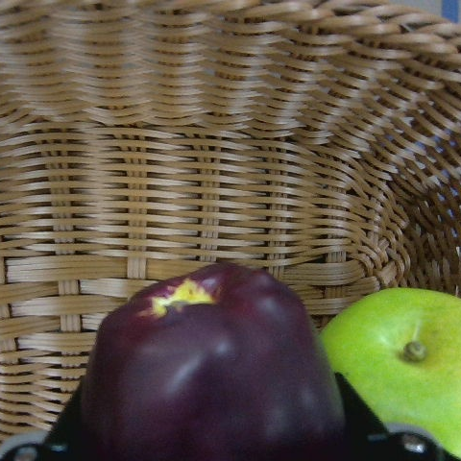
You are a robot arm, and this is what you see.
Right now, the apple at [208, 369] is 0.051 metres from the gripper tips.
